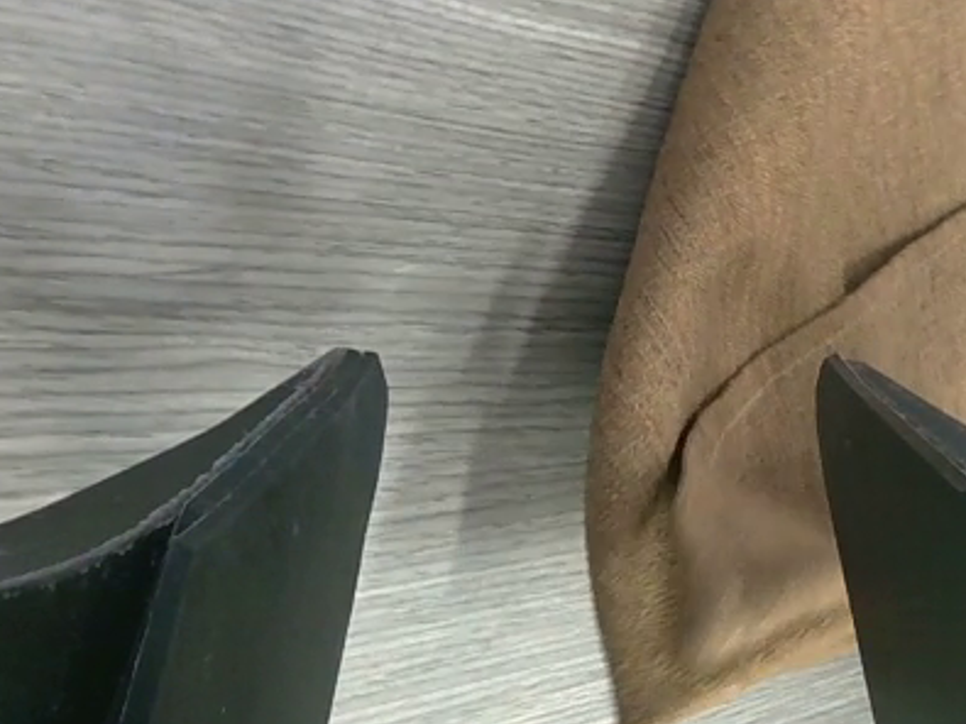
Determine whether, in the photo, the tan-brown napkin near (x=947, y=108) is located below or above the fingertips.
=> Above
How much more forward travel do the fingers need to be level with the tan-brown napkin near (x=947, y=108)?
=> Approximately 13.4 cm
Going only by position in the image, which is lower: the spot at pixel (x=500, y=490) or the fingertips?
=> The spot at pixel (x=500, y=490)
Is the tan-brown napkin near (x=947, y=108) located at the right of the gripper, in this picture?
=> Yes
